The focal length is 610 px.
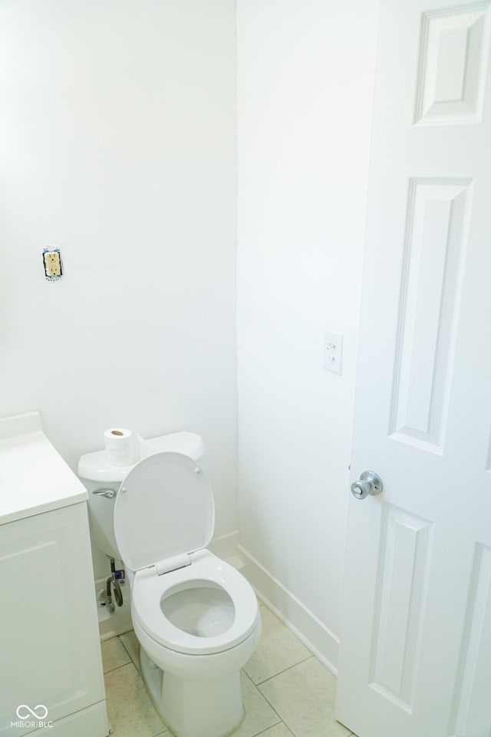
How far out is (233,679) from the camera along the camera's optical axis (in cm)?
189

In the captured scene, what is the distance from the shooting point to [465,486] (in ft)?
4.61

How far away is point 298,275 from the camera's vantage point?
1.98m

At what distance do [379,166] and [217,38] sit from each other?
98 cm

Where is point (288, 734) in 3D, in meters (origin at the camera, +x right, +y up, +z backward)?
(0.13, -1.14, -1.90)

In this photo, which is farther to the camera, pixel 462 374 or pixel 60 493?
pixel 60 493

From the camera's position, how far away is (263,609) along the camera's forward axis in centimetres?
245

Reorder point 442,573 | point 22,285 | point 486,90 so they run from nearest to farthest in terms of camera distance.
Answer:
point 486,90, point 442,573, point 22,285

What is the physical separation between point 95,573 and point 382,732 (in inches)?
43.9

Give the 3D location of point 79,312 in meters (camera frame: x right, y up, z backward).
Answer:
(-0.55, 0.18, -2.01)

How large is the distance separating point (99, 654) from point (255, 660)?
0.65 meters

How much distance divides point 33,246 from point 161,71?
71 cm

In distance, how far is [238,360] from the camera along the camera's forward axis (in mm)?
2406

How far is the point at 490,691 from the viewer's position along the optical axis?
147cm

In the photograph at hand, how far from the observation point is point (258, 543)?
249cm

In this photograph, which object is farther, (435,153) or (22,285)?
(22,285)

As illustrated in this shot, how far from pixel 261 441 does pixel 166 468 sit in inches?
19.1

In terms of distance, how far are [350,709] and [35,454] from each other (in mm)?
1241

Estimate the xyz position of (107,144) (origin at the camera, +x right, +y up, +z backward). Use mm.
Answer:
(-440, 711, -1938)

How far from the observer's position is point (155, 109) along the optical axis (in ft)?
6.56

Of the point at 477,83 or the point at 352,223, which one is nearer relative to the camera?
the point at 477,83

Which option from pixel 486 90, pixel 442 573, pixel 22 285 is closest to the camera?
pixel 486 90

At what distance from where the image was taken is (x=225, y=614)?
2.01m
